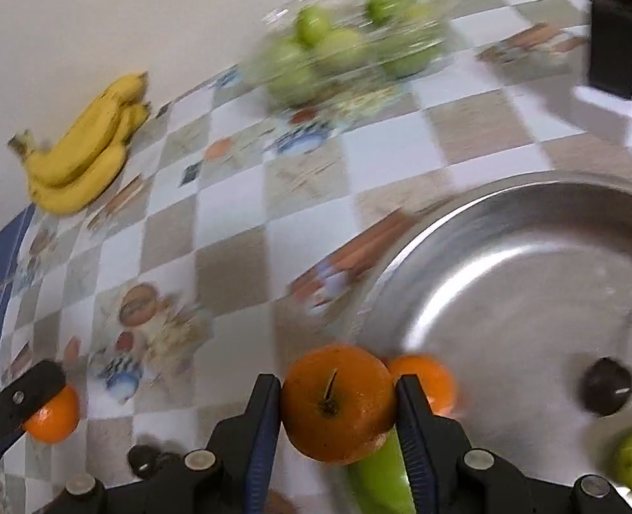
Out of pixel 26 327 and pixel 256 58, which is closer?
pixel 256 58

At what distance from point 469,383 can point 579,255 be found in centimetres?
9.5

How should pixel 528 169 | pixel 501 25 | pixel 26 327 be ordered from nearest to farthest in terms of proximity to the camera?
pixel 528 169, pixel 501 25, pixel 26 327

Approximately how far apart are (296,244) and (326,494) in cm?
15.9

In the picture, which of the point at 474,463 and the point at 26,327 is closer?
the point at 474,463

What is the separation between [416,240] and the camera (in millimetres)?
198

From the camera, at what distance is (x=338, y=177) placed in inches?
11.09

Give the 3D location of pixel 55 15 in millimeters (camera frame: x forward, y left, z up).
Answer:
(334, 313, 294)

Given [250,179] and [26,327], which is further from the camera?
[26,327]

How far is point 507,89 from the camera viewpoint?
0.259m

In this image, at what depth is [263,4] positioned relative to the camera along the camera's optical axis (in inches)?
14.87

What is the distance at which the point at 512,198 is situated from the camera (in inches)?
7.48

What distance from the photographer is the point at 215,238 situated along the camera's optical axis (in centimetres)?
30.6

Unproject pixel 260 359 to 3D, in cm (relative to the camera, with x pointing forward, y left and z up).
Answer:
(24.3, 3.5, -6.4)

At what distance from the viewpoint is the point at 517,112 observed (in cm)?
24.7

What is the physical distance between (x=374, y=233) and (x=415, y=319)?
0.067 m

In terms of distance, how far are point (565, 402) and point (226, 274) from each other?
9.20 inches

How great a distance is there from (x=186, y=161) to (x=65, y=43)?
251 mm

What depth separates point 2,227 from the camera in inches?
23.79

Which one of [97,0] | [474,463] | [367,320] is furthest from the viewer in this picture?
[97,0]

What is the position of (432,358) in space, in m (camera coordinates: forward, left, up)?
(0.180, -0.056, -0.048)

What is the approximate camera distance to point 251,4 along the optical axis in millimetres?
376

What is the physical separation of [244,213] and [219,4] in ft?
0.869
